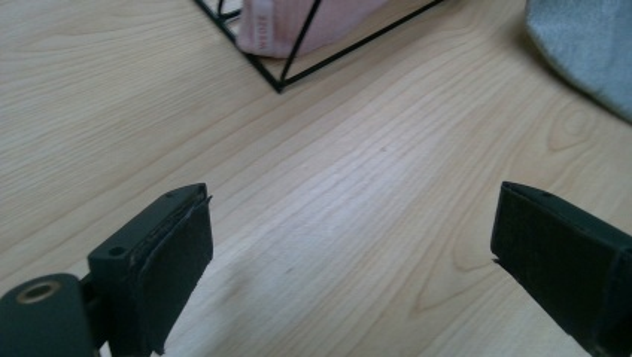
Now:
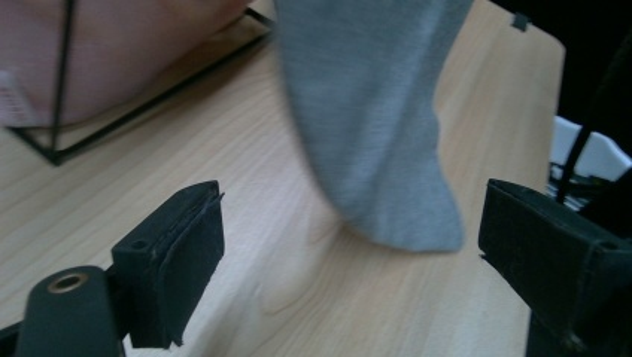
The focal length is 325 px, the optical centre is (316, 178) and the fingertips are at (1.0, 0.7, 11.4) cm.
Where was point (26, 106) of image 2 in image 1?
[270, 35]
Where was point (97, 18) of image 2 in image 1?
out of view
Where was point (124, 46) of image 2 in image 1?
out of view
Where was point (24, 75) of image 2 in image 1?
[280, 5]
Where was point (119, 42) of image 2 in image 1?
out of view
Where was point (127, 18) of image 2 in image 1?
out of view
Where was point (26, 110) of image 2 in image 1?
[269, 39]
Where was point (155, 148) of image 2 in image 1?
[359, 89]
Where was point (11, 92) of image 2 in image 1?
[265, 21]
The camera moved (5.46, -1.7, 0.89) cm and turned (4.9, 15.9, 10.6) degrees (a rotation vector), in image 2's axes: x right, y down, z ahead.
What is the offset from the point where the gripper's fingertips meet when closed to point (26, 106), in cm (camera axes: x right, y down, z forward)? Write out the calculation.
Match in image 1: (270, 35)
Lens distortion: small
Without the rotation = (270, 35) rotated by (-4.9, -15.9, -10.6) degrees = (150, 76)
Shift in x = 150 − 26 = 124 px
Pixels from centre = 150 − 316 = -166 px
Depth = (focal length × move right − pixels from centre × move ahead) ÷ shift = (325 × 5.46 − (-166) × 0.89) ÷ 124 = (1774.5 − (-147.74)) ÷ 124 = 1922.24 ÷ 124 = 15.5 cm
Right of the camera ≈ -14.0 cm
Down from the camera ≈ -3.5 cm
From the fingertips = (right, down, depth) − fingertips = (-14.0, -3.5, 15.5) − (1.0, 0.7, 11.4) = (-15.0, -4.2, 4.1) cm
Would the fingertips close on that exact spot? no
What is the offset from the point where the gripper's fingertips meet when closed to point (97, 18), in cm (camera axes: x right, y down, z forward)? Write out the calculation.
Match in image 1: out of view, so can't triangulate
Depth ≈ 14.1 cm
Right of the camera ≈ -9.6 cm
Down from the camera ≈ -7.1 cm
From the fingertips = (right, down, depth) − fingertips = (-9.6, -7.1, 14.1) − (1.0, 0.7, 11.4) = (-10.6, -7.8, 2.7) cm
Would the fingertips close on that exact spot? no
